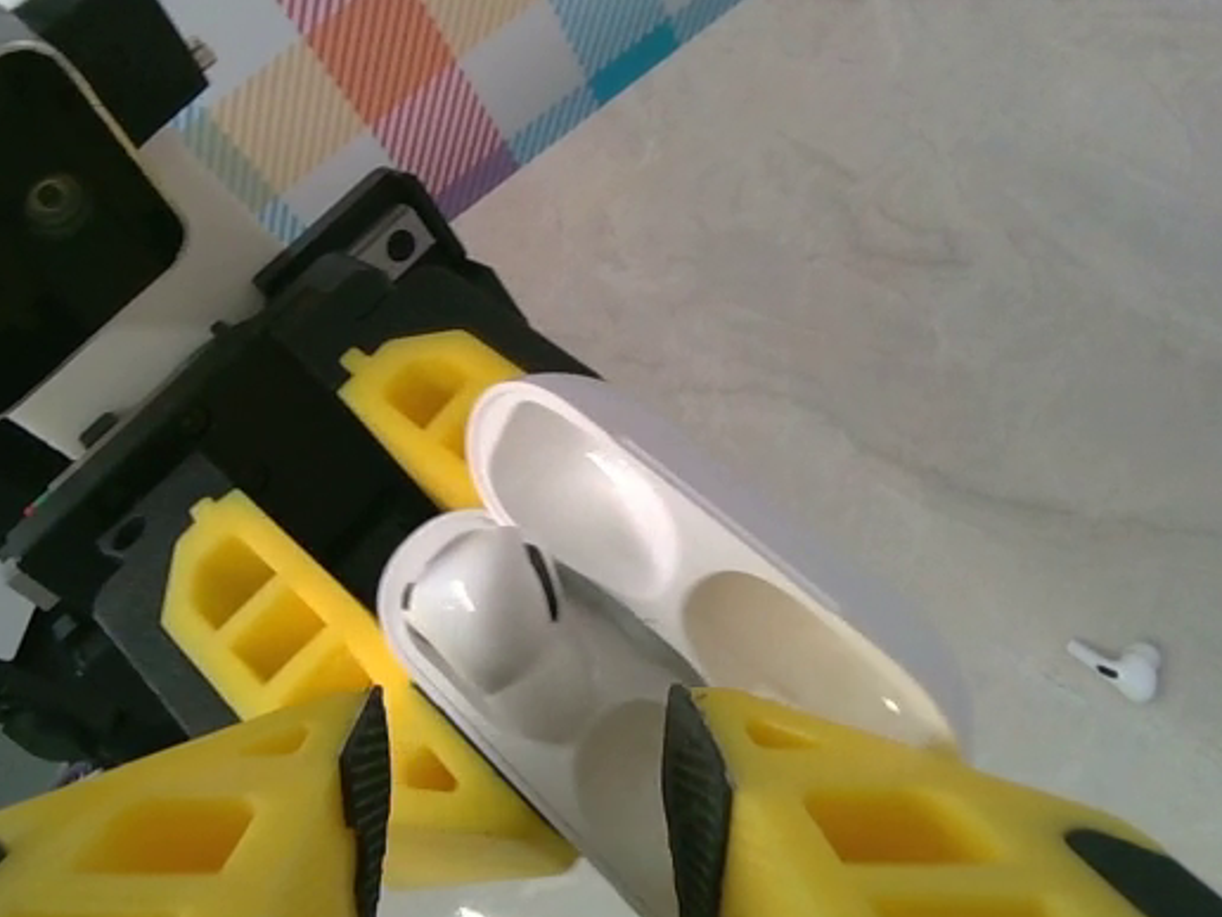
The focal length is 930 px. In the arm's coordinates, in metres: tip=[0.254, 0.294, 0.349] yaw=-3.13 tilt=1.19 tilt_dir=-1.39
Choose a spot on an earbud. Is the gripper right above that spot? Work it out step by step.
Earbud: pixel (1133, 669)
Where the gripper would land: (547, 756)
Offset right in the image ≈ 0.117 m
Offset up in the image ≈ 0.112 m
Image right, in the arm's axes = (cos(yaw), sin(yaw)) = (cos(-3.13), sin(-3.13)) = (-1.000, -0.012)
Image up, in the arm's axes = (-sin(yaw), cos(yaw)) = (0.012, -1.000)
Move = offset right · image right + offset up · image up = 0.117 · (-1.000, -0.012) + 0.112 · (0.012, -1.000) = (-0.116, -0.113) m
Target = tip + move = (0.254, 0.294) + (-0.116, -0.113) = (0.138, 0.181) m
Distance to move = √((-0.116)² + (-0.113)²) = 0.162 m
Lined up (within 0.02 m)? 0.162 ≥ 0.02, so no
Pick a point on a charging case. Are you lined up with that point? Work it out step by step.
Charging case: pixel (650, 527)
Where the gripper would land: (547, 756)
Offset right in the image ≈ 0.016 m
Offset up in the image ≈ 0.018 m
Image right, in the arm's axes = (cos(yaw), sin(yaw)) = (cos(-3.13), sin(-3.13)) = (-1.000, -0.012)
Image up, in the arm's axes = (-sin(yaw), cos(yaw)) = (0.012, -1.000)
Move = offset right · image right + offset up · image up = 0.016 · (-1.000, -0.012) + 0.018 · (0.012, -1.000) = (-0.016, -0.018) m
Target = tip + move = (0.254, 0.294) + (-0.016, -0.018) = (0.238, 0.276) m
Distance to move = √((-0.016)² + (-0.018)²) = 0.024 m
Lined up (within 0.02 m)? 0.024 ≥ 0.02, so no
